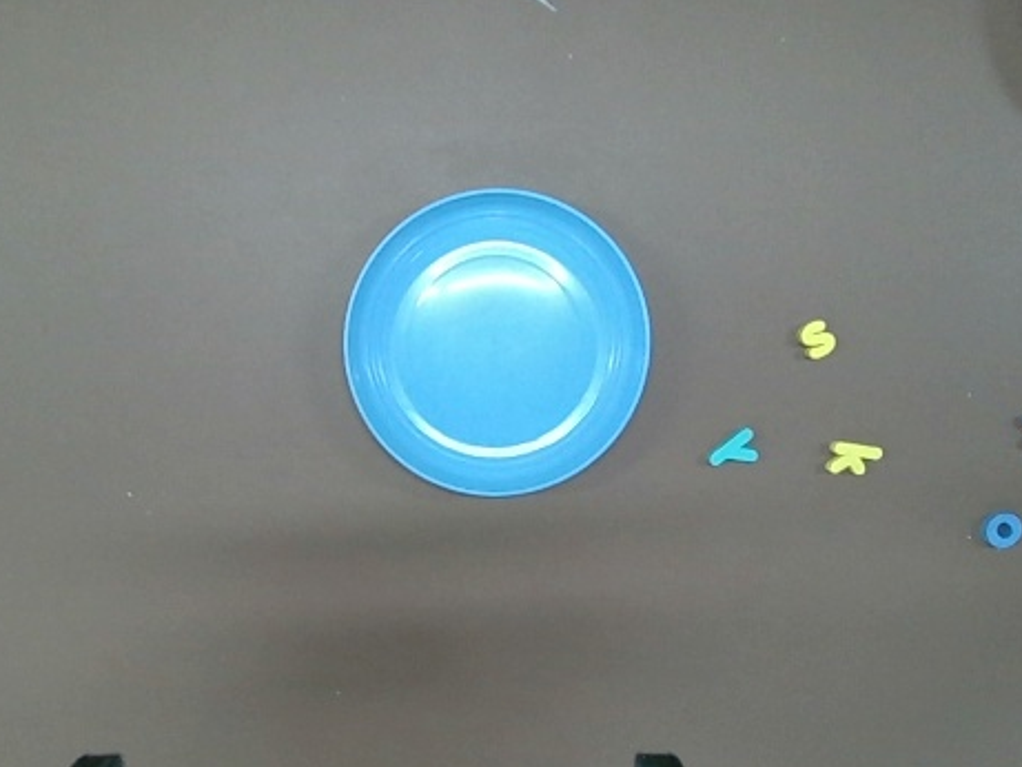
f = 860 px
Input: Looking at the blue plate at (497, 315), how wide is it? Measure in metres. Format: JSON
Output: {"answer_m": 0.196}
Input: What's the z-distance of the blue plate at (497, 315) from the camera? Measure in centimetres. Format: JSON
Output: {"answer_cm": 57.1}
